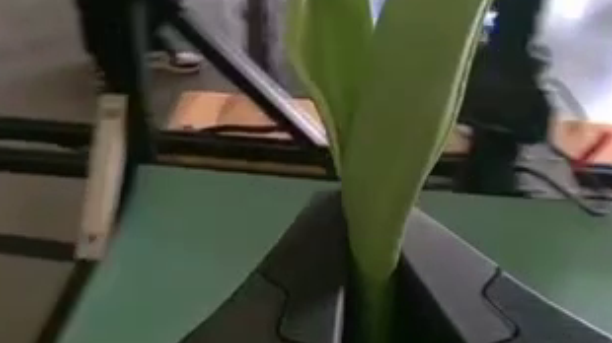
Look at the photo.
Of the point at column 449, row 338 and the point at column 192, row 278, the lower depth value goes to the point at column 449, row 338.
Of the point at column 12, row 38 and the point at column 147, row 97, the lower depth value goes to the point at column 147, row 97.
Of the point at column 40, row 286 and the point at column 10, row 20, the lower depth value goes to the point at column 40, row 286.
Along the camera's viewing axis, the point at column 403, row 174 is 90 millimeters out.
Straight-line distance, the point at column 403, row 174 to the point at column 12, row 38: 3098 millimeters.
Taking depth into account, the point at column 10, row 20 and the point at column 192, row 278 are 2826 millimeters apart.
